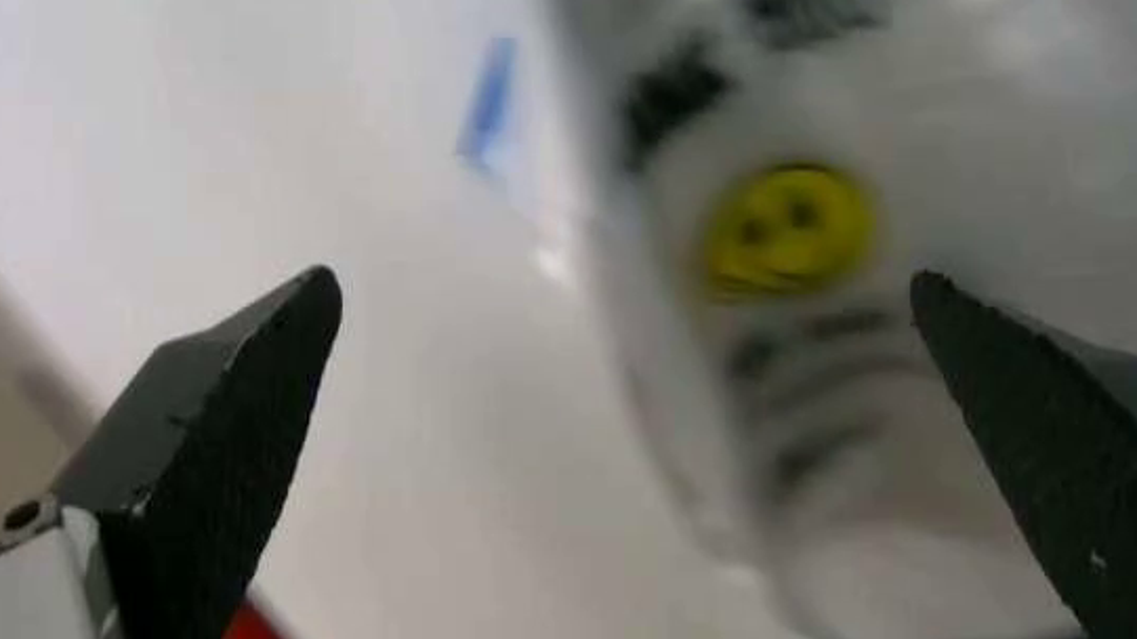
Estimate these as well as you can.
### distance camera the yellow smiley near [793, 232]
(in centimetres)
37.9 centimetres

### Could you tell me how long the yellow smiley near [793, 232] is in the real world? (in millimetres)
91 millimetres

